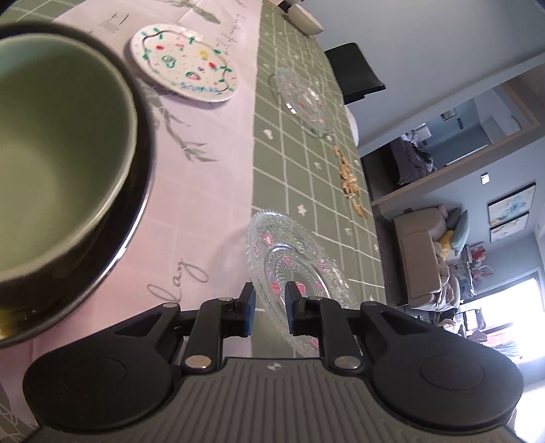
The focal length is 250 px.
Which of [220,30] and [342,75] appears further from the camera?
[342,75]

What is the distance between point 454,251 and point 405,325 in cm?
313.3

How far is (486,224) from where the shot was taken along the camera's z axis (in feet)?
8.226

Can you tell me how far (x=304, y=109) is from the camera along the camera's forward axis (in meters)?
0.413

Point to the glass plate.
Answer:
(289,259)

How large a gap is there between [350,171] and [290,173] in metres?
0.197

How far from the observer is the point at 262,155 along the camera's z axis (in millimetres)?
279

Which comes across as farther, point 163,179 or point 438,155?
point 438,155

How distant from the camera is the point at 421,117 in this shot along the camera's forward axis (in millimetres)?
1261

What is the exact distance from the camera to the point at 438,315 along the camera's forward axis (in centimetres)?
284.5

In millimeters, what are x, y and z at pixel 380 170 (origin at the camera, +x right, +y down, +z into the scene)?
(1481, -777, 3210)

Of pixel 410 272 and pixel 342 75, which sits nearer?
pixel 342 75

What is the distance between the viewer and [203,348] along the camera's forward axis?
66 millimetres

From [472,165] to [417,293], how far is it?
1.318 m

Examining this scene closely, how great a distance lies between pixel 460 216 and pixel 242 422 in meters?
3.073

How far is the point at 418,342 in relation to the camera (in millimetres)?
61

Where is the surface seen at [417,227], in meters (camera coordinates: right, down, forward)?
(1.445, 0.002, 2.255)

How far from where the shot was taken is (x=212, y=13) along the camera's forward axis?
339 mm
